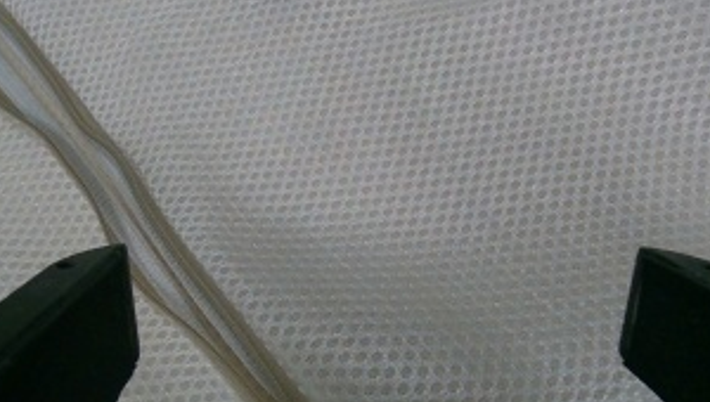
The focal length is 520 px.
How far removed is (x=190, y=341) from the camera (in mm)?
158

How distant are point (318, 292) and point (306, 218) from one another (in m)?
0.024

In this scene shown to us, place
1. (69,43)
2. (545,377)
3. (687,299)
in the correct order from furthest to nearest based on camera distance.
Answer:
(69,43)
(545,377)
(687,299)

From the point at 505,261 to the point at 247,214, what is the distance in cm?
8.4

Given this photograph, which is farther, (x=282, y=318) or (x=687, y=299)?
(x=282, y=318)

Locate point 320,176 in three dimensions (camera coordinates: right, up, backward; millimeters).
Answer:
(-12, 8, -171)

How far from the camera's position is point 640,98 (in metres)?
0.169

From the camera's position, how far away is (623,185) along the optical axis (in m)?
0.163

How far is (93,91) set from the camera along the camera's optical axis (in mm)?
186

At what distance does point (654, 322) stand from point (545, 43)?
116 millimetres

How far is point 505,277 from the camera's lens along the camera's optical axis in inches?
6.22

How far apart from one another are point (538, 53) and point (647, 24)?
3.6 centimetres

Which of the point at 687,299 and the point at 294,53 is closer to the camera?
the point at 687,299

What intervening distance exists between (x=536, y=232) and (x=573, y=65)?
0.058 meters

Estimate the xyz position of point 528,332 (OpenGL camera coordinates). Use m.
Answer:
(0.051, -0.039, -0.153)

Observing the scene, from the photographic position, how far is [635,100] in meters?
0.169

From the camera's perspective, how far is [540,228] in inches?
6.35

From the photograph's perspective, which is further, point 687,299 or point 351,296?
point 351,296

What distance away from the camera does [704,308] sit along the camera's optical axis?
0.256ft

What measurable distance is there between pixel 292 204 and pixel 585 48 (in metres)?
0.109

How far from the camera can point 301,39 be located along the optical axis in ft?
0.605

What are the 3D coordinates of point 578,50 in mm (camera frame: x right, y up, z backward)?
(73, 49, -175)

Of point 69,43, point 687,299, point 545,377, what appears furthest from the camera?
point 69,43
